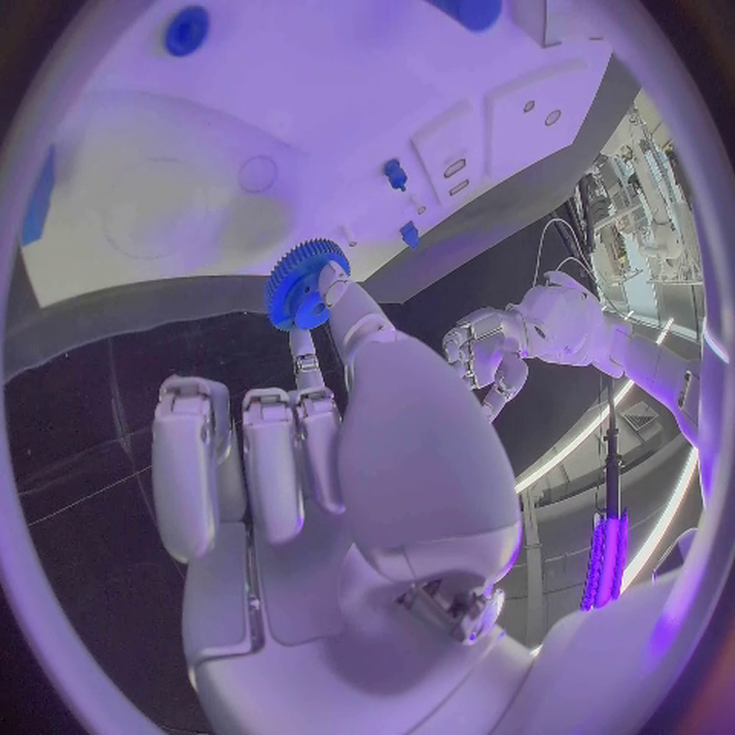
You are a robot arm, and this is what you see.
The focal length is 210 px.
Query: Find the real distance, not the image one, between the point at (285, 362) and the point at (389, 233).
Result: 24.5 inches
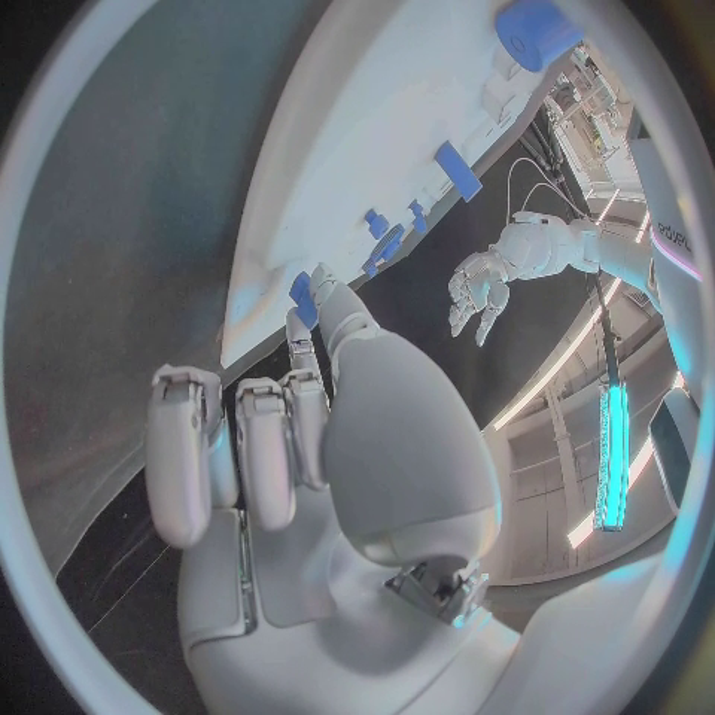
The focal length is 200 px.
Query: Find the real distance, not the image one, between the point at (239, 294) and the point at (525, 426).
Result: 135.3 inches
